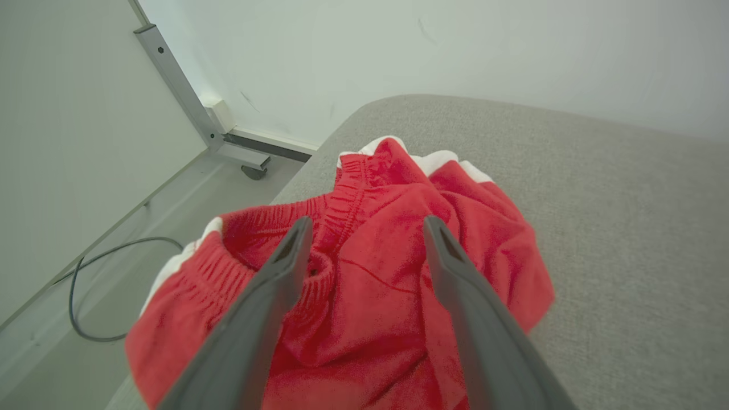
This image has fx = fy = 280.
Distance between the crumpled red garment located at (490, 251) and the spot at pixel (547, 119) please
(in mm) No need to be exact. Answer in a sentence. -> In the real scene, the crumpled red garment located at (490, 251) and the spot at pixel (547, 119) are separated by 232 mm, point to point.
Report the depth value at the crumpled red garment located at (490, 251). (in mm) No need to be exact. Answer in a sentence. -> In camera coordinates, the crumpled red garment located at (490, 251) has a depth of 129 mm.
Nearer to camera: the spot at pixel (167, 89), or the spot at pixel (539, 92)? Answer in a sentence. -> The spot at pixel (167, 89) and the spot at pixel (539, 92) differ in depth, and the closer of them is the spot at pixel (539, 92).
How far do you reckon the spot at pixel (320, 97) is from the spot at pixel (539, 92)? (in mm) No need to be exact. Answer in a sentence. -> The spot at pixel (320, 97) and the spot at pixel (539, 92) sit about 387 mm from each other.
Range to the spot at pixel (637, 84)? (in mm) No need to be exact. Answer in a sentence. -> The distance from the camera to the spot at pixel (637, 84) is 334 mm.
